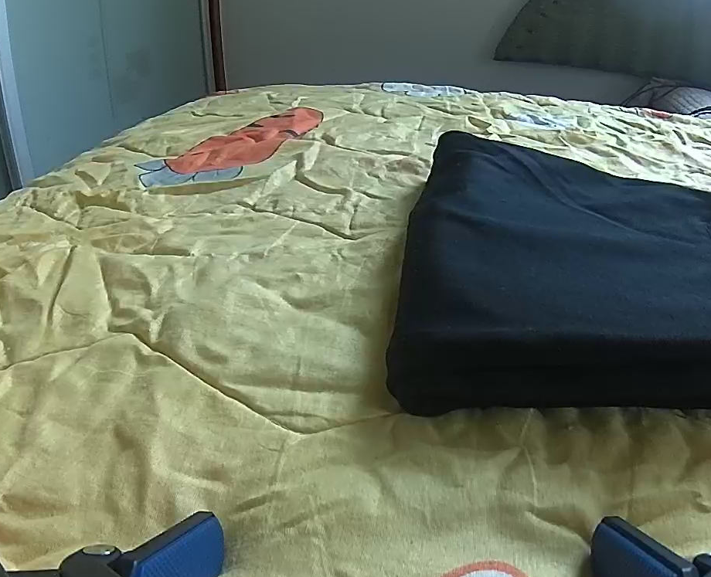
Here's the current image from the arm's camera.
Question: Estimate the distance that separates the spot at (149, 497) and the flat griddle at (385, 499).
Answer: No flat griddle visible.

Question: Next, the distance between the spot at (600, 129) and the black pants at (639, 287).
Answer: 0.413 metres.

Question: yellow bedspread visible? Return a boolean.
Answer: True

